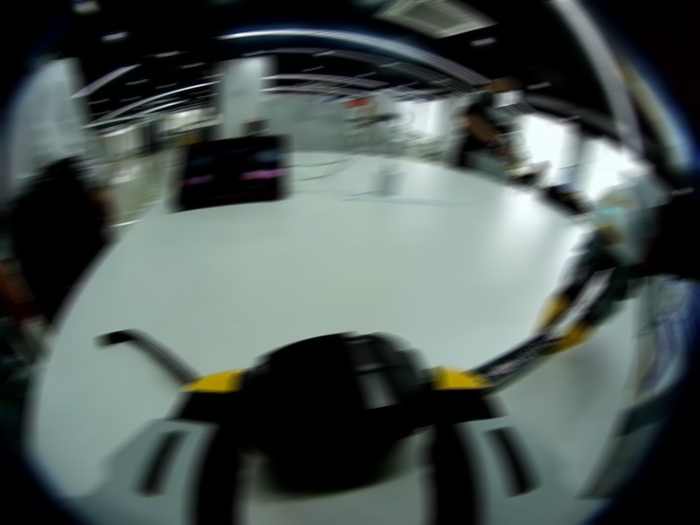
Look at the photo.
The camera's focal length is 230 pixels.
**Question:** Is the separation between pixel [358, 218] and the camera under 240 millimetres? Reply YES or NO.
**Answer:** NO.

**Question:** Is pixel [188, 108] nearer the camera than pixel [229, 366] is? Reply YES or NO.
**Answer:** NO.

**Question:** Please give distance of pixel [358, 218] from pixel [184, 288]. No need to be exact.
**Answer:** About 284 millimetres.

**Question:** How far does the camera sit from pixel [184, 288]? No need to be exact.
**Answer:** About 205 millimetres.

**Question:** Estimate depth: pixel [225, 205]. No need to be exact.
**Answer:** About 388 millimetres.

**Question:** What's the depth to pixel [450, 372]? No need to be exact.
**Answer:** About 90 millimetres.

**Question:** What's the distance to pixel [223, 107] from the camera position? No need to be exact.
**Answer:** About 2926 millimetres.

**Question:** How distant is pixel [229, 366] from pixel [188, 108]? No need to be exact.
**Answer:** About 5798 millimetres.

